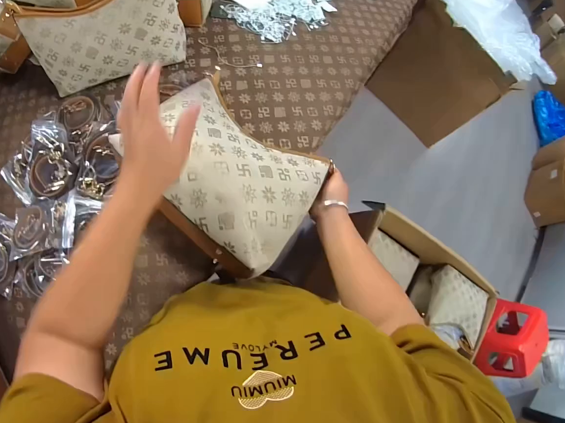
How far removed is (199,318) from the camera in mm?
272

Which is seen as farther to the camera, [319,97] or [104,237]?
[319,97]

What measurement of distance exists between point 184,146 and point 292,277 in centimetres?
95.0

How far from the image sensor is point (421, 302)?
1100 millimetres

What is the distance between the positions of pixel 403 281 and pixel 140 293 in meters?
0.91

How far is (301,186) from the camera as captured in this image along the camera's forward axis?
1.436 ft

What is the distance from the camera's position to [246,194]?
0.38 metres

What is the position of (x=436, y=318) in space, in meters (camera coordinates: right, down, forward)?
(0.559, 0.365, 0.910)

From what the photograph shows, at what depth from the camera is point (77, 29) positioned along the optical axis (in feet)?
1.16

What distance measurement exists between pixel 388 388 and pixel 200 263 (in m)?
0.38

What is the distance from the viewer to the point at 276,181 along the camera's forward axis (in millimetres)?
414

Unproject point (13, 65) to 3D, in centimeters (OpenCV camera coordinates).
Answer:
(-58.1, -33.7, 41.4)

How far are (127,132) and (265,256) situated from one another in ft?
0.75

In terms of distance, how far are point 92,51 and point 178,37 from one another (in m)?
0.17

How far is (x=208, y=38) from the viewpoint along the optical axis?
0.57m

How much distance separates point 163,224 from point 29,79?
494mm

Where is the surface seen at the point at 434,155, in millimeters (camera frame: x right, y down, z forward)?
(826, -272, 1446)

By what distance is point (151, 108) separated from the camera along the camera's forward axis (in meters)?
0.28

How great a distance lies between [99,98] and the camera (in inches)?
19.30
